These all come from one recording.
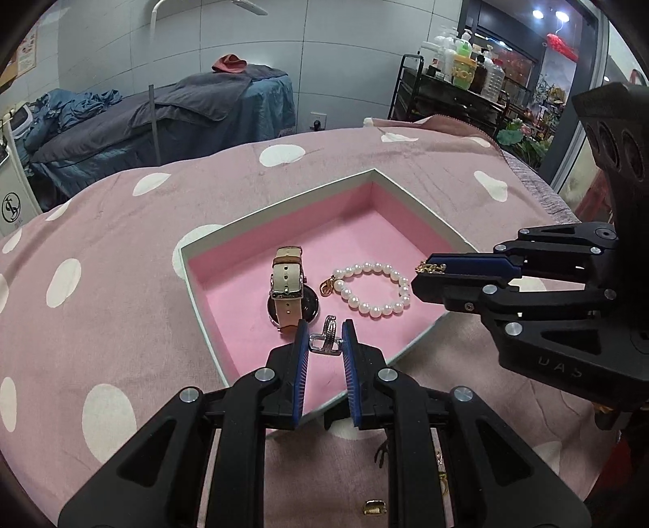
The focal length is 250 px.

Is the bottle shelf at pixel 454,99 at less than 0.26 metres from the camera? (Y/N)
N

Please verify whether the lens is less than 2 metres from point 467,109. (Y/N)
Y

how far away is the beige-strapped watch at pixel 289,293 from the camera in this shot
0.145 metres

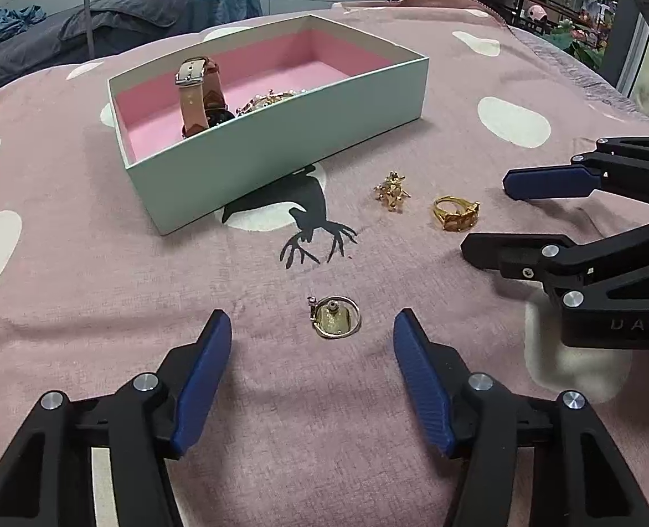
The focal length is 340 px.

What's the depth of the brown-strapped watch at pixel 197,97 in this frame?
0.182 metres

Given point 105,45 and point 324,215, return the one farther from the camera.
point 105,45

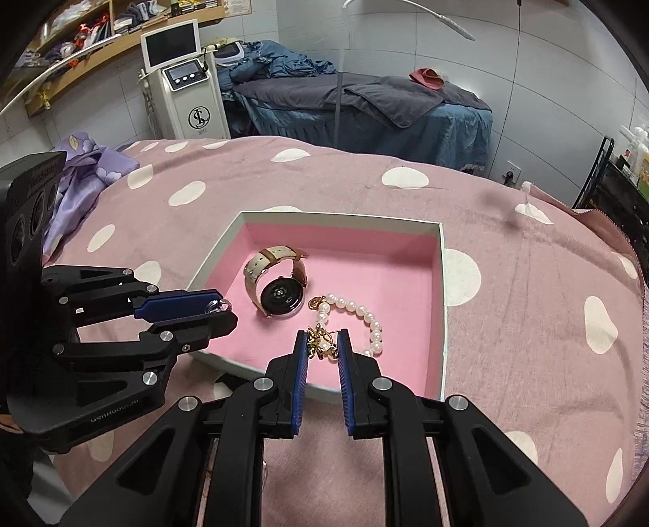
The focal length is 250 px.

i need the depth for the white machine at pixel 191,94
0.939 metres

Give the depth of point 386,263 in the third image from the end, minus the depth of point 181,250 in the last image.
-0.050 metres

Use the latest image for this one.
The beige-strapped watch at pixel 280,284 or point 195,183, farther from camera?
point 195,183

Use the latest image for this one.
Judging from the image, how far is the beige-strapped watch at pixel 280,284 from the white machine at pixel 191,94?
1.388 metres

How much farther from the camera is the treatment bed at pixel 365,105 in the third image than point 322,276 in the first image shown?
0.429 metres

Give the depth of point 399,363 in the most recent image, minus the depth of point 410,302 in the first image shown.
-0.027 metres

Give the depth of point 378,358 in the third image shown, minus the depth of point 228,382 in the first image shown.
0.061 metres

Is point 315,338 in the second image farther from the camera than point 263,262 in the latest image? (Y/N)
N

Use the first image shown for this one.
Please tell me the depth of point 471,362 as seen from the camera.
0.162 metres

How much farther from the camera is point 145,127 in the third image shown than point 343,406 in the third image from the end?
1.051 metres

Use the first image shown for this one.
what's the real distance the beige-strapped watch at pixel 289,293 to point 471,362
0.152 metres

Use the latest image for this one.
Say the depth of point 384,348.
0.182 metres

